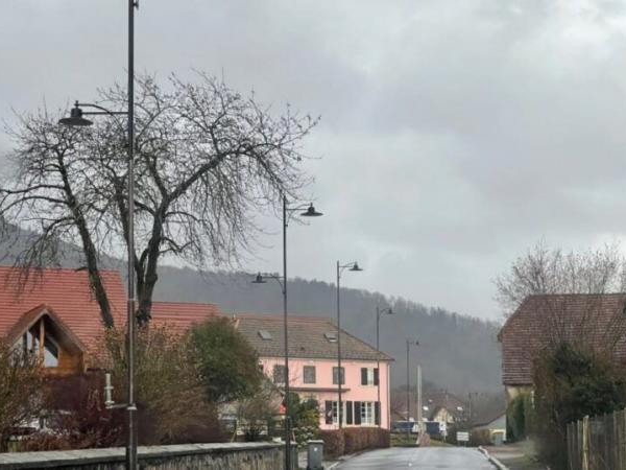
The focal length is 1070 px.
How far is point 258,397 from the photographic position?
42847 millimetres

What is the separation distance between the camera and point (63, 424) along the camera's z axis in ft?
63.3

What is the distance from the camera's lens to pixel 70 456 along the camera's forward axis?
1372 centimetres

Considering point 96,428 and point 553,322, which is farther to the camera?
point 553,322

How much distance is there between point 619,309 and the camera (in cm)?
4087

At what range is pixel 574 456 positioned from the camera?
2816 cm

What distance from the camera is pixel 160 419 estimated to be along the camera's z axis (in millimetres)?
23219

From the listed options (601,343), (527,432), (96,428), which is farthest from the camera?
(527,432)

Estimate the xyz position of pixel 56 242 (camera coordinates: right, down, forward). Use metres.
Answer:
(-7.10, 0.22, 29.74)

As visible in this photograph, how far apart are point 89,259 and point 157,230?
2.17m

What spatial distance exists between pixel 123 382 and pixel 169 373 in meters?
1.16

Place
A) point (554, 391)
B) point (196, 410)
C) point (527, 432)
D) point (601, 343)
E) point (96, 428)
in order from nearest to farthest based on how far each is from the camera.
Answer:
point (96, 428)
point (196, 410)
point (554, 391)
point (601, 343)
point (527, 432)

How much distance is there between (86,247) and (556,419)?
15023mm

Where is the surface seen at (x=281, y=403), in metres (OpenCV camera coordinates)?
(-1.61, 8.50, 53.96)

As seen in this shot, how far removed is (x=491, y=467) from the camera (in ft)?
138

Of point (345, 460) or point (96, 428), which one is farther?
point (345, 460)

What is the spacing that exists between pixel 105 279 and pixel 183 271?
17260mm

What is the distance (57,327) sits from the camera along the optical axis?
42.9 meters

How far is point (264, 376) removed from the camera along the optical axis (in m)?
45.8

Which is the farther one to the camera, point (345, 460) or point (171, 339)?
point (345, 460)

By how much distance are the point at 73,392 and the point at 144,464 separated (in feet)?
11.5

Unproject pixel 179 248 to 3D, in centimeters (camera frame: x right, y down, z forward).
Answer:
(-367, 36, 2955)

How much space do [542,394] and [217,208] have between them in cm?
1267
